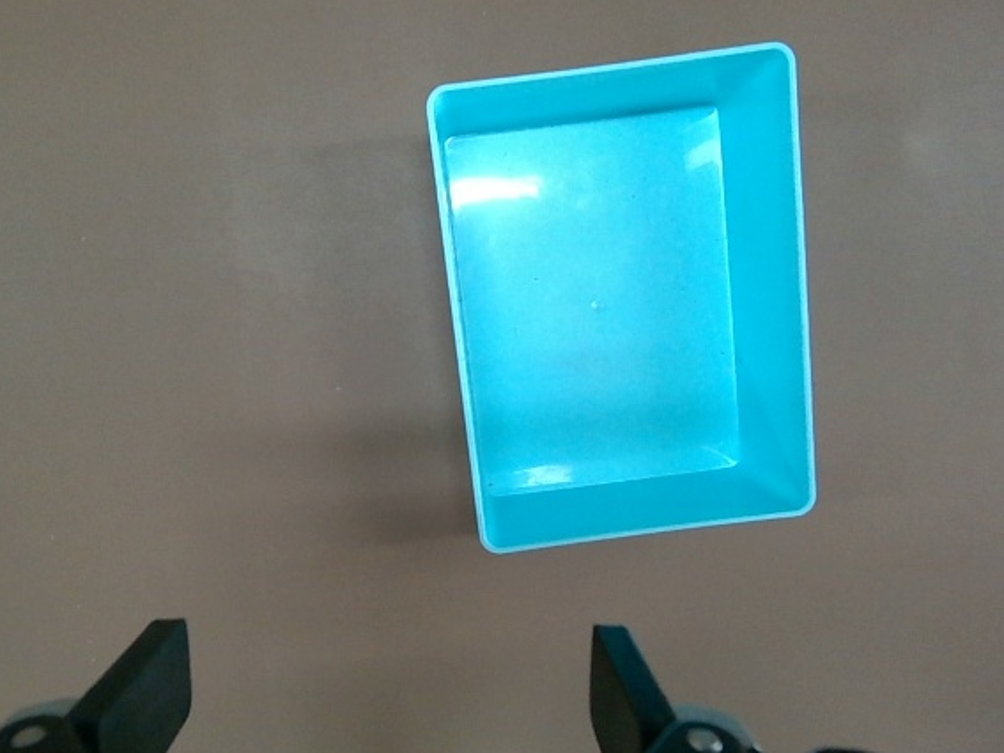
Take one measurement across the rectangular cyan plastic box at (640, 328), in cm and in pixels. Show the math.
True span ≈ 31.5 cm
Opposite edges: (608, 67), (665, 529)
Apparent span = √((665 − 608)² + (529 − 67)²) = 466 px
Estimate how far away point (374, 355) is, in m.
0.56
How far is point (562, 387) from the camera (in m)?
0.56
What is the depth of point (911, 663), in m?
0.60
